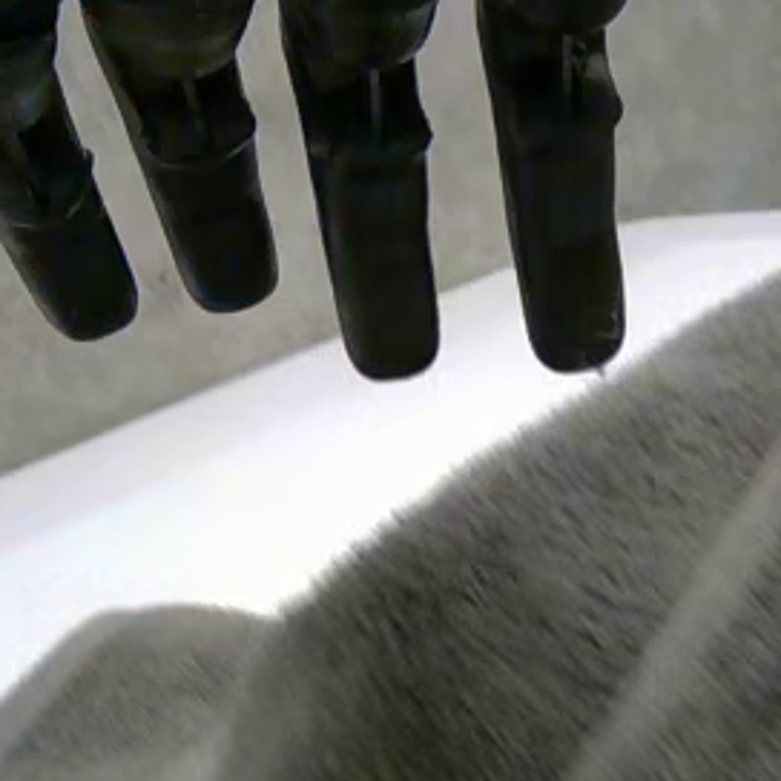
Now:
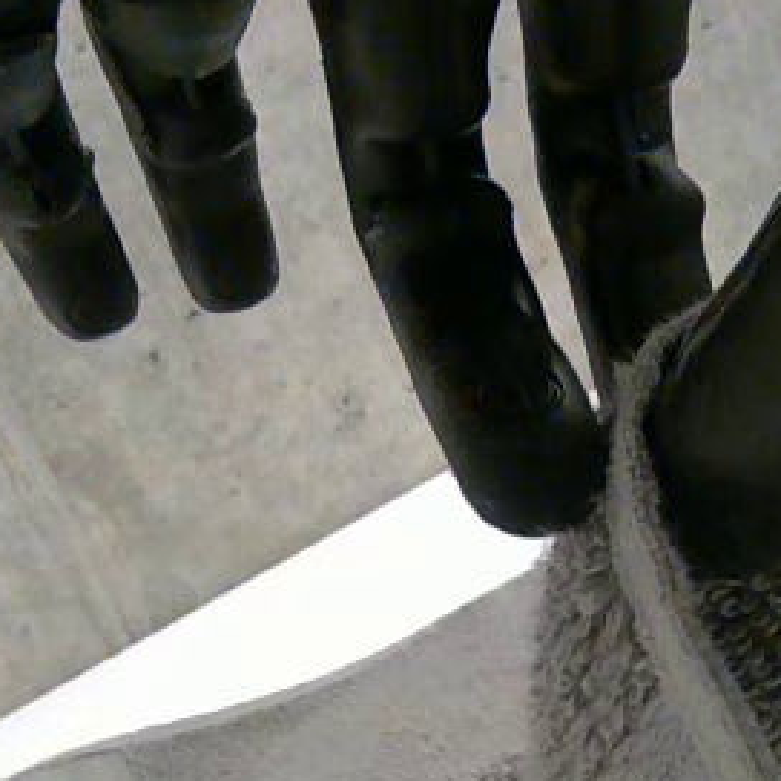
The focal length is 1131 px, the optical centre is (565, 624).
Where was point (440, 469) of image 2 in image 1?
[264, 360]
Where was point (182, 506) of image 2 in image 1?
out of view
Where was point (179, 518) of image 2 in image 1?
out of view
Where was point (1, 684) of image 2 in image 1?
out of view
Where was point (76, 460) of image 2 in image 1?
out of view
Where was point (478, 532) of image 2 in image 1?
[277, 442]
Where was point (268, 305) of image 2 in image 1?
hidden
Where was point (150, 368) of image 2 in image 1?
out of view
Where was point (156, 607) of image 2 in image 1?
out of view
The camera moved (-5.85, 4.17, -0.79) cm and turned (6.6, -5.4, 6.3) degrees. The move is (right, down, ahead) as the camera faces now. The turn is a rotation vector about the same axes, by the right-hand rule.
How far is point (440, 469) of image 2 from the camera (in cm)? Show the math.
In image 1: (264, 360)
Lens distortion: small
With the camera's turn undone = (264, 360) rotated by (-6.6, 5.4, -6.3) degrees = (361, 526)
Disparity in x = 361 - 440 = -79 px
Pixels from centre = 361 - 565 = -204 px
Depth = (focal length * move right - pixels from centre * move ahead) / disparity = (1131 * (-5.85) - (-204) * (-0.79)) / (-79) = (-6616.35 - 161.16) / (-79) = -6777.51 / (-79) = 85.8 cm
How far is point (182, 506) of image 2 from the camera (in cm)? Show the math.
In image 1: out of view, so can't triangulate
Estimated depth: about 71.7 cm
